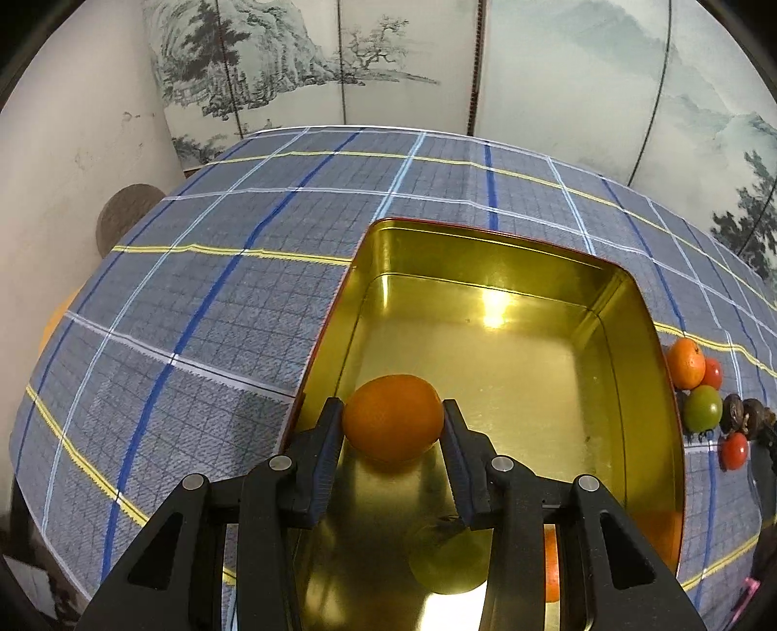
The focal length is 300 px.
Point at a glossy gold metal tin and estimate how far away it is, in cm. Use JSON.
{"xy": [540, 338], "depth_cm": 17.4}
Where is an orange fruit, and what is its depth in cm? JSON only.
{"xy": [392, 419], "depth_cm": 9.5}
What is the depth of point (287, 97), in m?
0.820
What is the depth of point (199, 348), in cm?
17.3
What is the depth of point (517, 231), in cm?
24.5
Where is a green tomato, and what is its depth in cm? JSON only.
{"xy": [449, 555], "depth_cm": 8.4}
